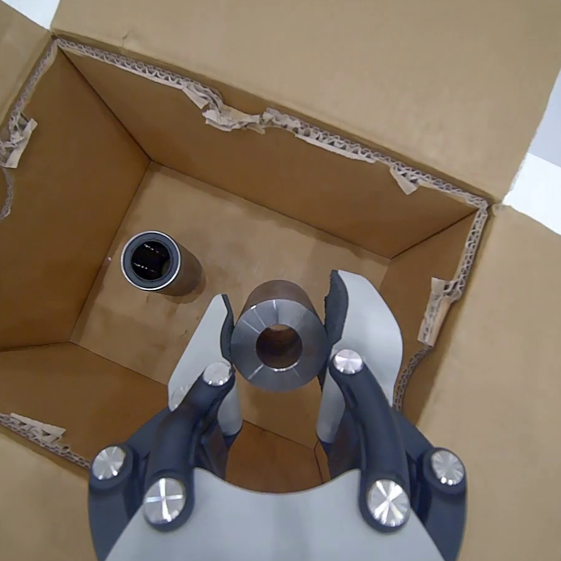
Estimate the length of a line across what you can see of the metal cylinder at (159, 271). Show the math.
Actual size ≈ 4.7 cm
Endpoints: (156, 291), (167, 235)
Apparent size = √((167 - 156)² + (291 - 235)²) = 57 px
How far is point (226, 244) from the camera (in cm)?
31.7
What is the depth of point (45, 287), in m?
0.252
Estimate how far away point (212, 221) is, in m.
0.318
